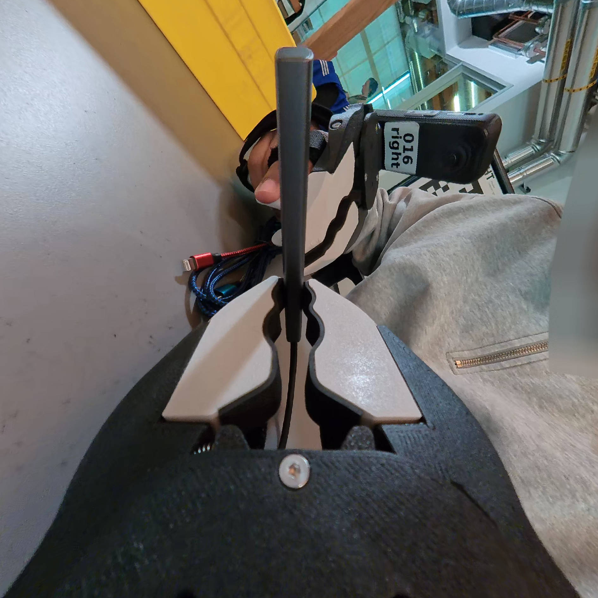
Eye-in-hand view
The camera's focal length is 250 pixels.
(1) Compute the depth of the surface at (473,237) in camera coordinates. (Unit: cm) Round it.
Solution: Close to 31 centimeters.
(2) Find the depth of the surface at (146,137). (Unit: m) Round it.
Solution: It's roughly 0.16 meters from the lens.
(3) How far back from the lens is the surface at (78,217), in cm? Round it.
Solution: The camera is 11 centimeters from the surface at (78,217).
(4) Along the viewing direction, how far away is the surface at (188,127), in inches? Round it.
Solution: 9 inches or so.
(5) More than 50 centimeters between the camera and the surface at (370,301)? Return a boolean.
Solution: False
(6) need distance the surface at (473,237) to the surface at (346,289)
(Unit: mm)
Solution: My estimate is 223 millimeters.
